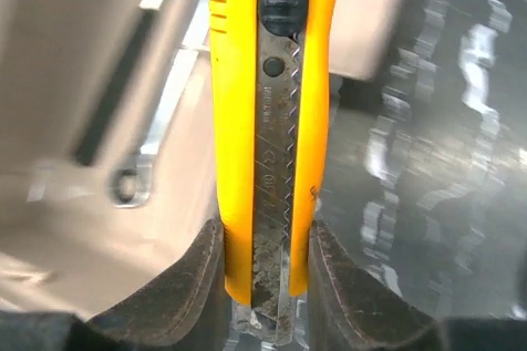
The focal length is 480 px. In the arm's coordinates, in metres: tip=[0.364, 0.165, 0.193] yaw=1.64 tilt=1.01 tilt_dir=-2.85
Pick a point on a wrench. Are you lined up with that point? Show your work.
Wrench: pixel (132, 178)
Spot straight below the gripper: (350, 219)
Error right in the image ≈ -0.160 m
Error up in the image ≈ 0.031 m
Image right, in the arm's axes = (cos(yaw), sin(yaw)) = (cos(1.64), sin(1.64)) = (-0.069, 0.998)
Image up, in the arm's axes = (-sin(yaw), cos(yaw)) = (-0.998, -0.069)
Move = error right * image right + error up * image up = -0.160 * (-0.069, 0.998) + 0.031 * (-0.998, -0.069) = (-0.020, -0.162) m
Target = tip + move = (0.364, 0.165) + (-0.020, -0.162) = (0.344, 0.003) m
Length of the move = sqrt((-0.020)^2 + (-0.162)^2) = 0.163 m
Lined up (within 0.02 m)? 0.163 >= 0.02, so no
